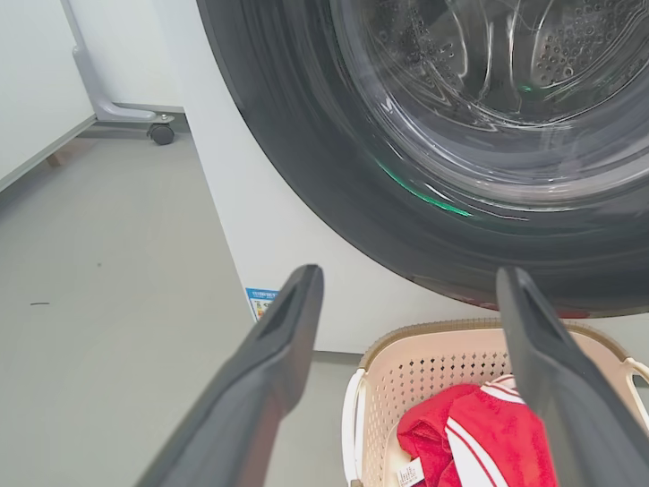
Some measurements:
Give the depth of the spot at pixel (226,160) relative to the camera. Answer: 0.444 meters.
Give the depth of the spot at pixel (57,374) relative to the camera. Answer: 0.666 meters.
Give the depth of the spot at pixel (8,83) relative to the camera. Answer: 0.945 meters.
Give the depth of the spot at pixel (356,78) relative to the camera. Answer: 0.372 meters.
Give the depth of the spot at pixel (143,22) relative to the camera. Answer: 1.054 meters.
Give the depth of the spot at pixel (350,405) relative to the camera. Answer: 0.371 meters.
